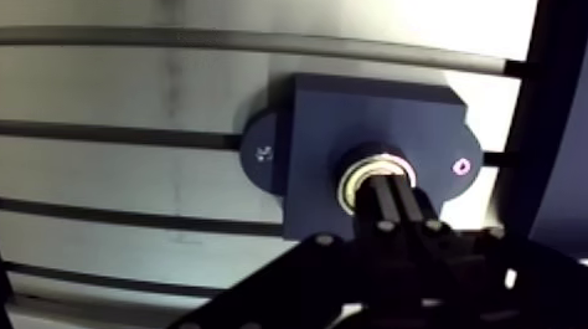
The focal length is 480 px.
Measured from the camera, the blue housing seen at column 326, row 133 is 19.8 cm away.
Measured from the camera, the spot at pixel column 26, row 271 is 27.0 cm away.
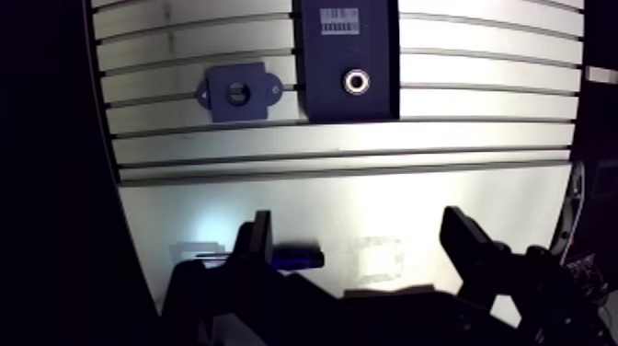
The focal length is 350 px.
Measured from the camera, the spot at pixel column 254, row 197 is 52.3 cm away.
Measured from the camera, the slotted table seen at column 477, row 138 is 49.9 cm away.
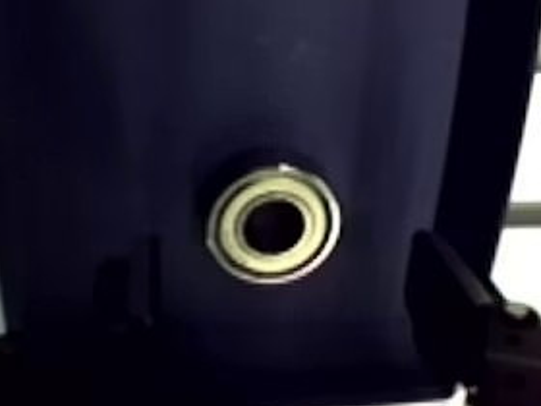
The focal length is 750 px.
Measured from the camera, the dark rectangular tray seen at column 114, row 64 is 17.3 cm away.
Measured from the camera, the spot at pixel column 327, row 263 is 20.8 cm away.
